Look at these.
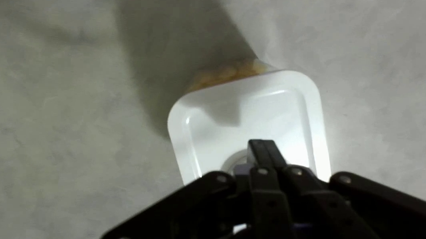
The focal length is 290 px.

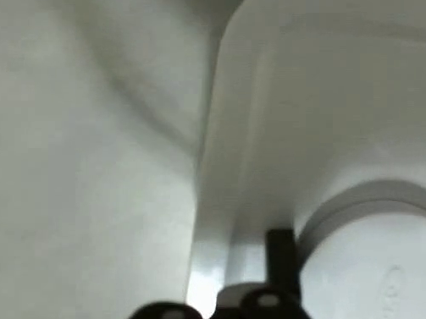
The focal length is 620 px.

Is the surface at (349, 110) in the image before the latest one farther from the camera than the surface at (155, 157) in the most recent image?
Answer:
Yes
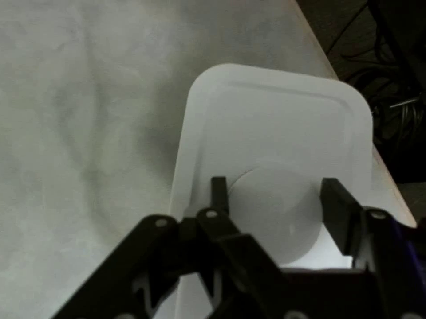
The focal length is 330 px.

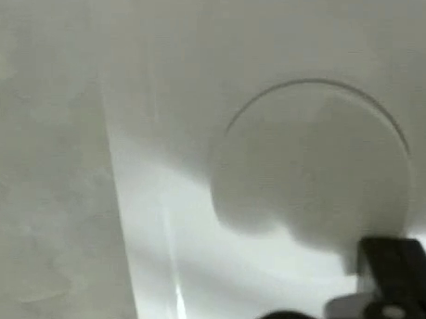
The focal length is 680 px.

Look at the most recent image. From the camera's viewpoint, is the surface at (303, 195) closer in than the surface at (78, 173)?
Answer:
Yes
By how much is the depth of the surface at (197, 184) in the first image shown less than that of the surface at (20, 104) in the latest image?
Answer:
25.7 cm
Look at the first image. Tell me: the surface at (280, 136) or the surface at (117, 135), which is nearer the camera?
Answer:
The surface at (280, 136)
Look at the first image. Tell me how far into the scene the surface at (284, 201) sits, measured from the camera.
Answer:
Around 9.9 cm
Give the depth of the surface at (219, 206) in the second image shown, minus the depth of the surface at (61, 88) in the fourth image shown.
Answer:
-18.3 cm
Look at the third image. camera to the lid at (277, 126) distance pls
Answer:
Around 17.6 cm
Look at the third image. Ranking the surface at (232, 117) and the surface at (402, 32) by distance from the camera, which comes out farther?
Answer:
The surface at (402, 32)
